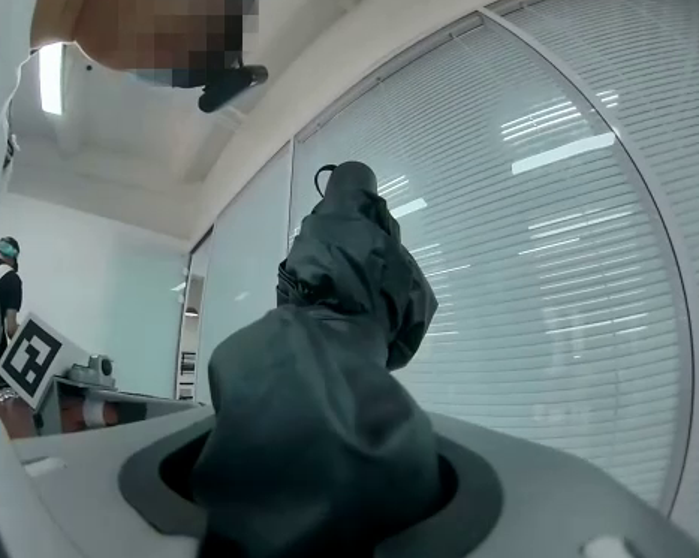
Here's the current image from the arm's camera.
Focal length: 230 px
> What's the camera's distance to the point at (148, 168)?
101.5 in
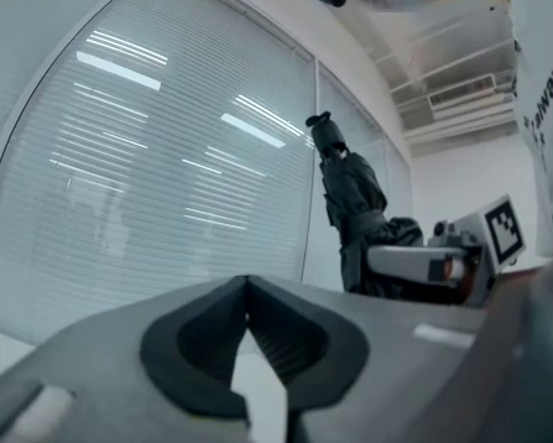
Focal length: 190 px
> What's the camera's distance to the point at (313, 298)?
3.3 in
